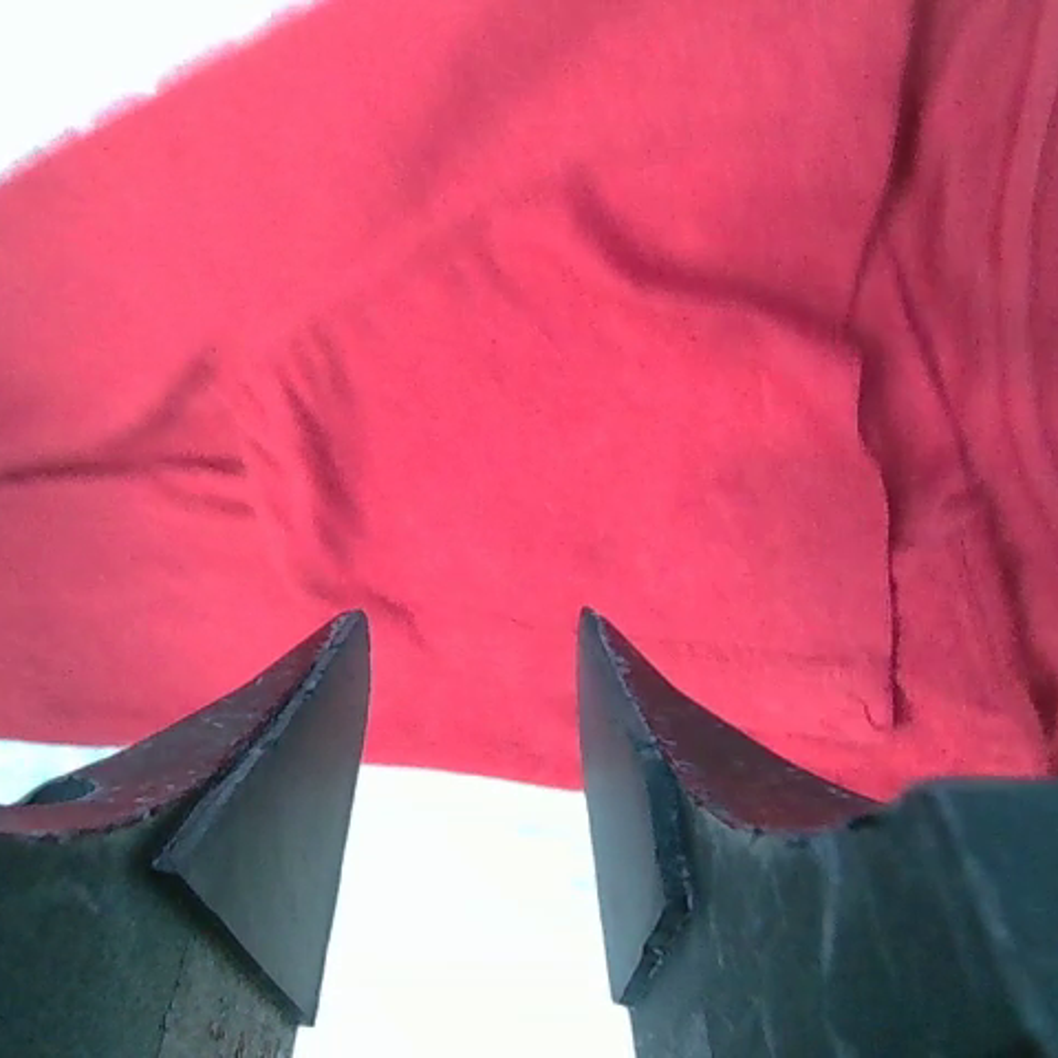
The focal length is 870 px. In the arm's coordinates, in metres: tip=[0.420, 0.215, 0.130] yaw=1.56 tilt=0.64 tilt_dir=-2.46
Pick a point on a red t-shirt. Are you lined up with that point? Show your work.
Red t-shirt: at (470, 320)
Where the gripper would land if lowered straight down: (662, 448)
Gap right in the image ≈ -0.059 m
Gap up in the image ≈ 0.031 m
Image right, in the arm's axes = (cos(yaw), sin(yaw)) = (cos(1.56), sin(1.56)) = (0.011, 1.000)
Image up, in the arm's axes = (-sin(yaw), cos(yaw)) = (-1.000, 0.011)
Move = gap right × image right + gap up × image up = -0.059 × (0.011, 1.000) + 0.031 × (-1.000, 0.011) = (-0.032, -0.059) m
Target = tip + move = (0.420, 0.215) + (-0.032, -0.059) = (0.388, 0.156) m
Distance to move = √((-0.032)² + (-0.059)²) = 0.067 m
Lined up (within 0.02 m)? 0.067 ≥ 0.02, so no
